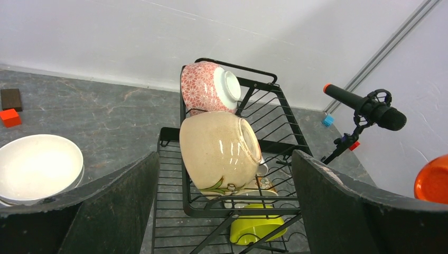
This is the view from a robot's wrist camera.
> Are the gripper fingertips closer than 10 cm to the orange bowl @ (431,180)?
No.
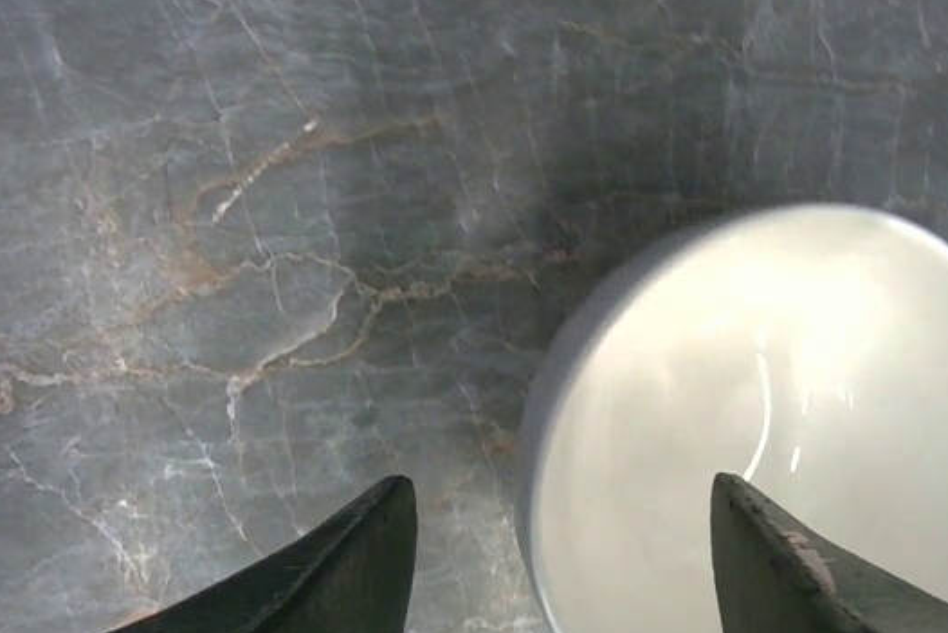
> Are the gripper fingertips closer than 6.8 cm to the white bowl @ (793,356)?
No.
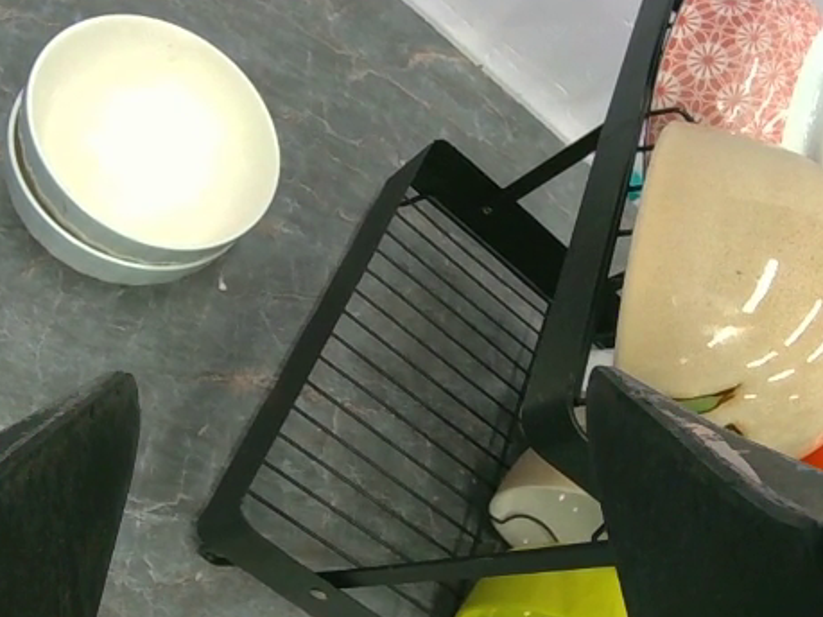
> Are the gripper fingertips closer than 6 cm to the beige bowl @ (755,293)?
No.
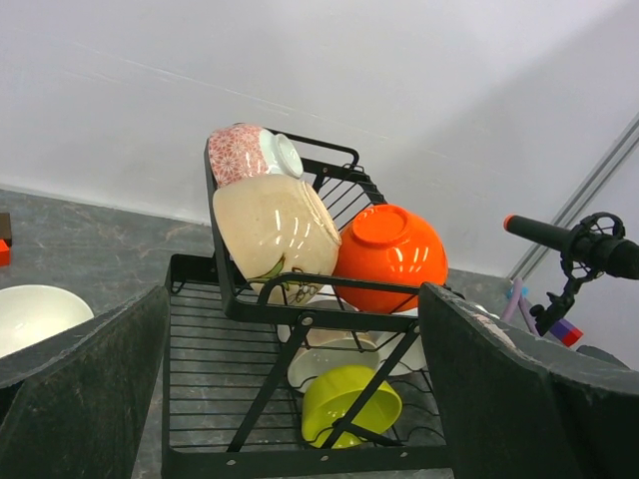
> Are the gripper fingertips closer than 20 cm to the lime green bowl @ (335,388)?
No.
